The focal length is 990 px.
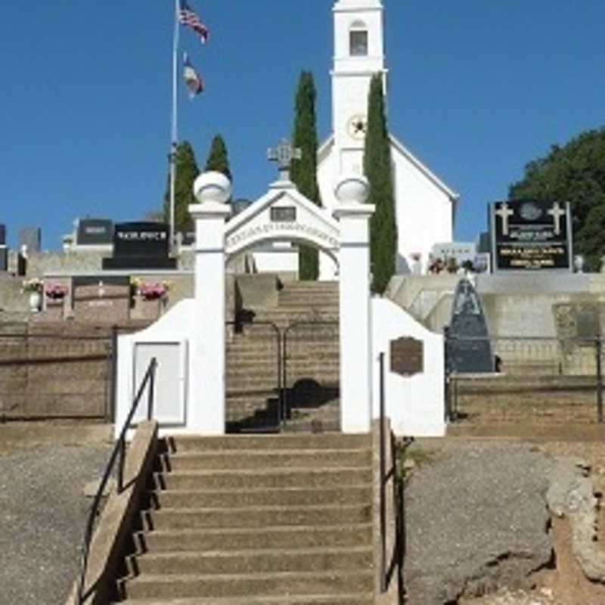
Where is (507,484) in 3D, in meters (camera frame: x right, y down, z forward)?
(2.15, 1.91, 10.45)

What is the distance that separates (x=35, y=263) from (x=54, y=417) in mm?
16793

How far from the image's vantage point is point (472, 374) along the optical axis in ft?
55.1

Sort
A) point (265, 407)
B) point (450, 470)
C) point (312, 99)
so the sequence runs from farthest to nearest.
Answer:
point (312, 99) > point (265, 407) > point (450, 470)

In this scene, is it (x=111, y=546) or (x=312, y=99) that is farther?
(x=312, y=99)

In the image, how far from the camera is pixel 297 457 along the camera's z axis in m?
10.7

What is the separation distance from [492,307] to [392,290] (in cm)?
683

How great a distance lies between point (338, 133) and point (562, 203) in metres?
21.5

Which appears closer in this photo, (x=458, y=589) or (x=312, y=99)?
(x=458, y=589)

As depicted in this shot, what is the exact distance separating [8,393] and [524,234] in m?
11.6

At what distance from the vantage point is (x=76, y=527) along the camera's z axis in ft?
32.2

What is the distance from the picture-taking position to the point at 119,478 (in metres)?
9.83

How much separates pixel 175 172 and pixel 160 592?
1495 inches

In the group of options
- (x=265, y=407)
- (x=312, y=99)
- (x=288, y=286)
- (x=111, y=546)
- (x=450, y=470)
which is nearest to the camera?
(x=111, y=546)

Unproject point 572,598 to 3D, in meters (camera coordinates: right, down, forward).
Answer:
(2.44, 2.67, 8.98)

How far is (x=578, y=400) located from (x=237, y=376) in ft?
17.7

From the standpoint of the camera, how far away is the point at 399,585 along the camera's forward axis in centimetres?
862

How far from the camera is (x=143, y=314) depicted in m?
21.5

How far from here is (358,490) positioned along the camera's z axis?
1005 centimetres

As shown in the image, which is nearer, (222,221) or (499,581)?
(499,581)

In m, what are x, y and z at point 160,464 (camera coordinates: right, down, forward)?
(-1.51, 1.73, 10.61)

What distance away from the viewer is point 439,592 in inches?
343

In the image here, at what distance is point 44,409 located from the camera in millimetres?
14773
